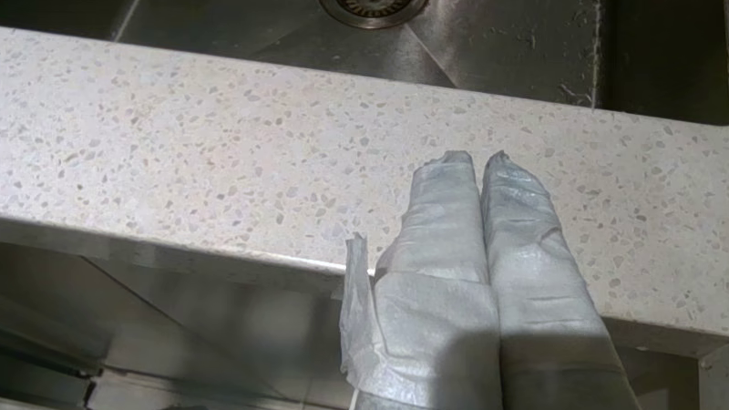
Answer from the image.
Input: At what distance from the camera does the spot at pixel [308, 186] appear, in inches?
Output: approximately 9.8 inches
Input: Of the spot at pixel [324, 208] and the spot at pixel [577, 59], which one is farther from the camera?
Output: the spot at pixel [577, 59]
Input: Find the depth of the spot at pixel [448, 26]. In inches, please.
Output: approximately 21.3 inches
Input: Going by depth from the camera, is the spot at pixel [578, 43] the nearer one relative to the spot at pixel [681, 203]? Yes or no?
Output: no
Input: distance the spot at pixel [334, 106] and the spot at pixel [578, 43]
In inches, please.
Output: approximately 13.5 inches
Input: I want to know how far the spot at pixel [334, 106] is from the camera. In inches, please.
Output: approximately 10.4 inches
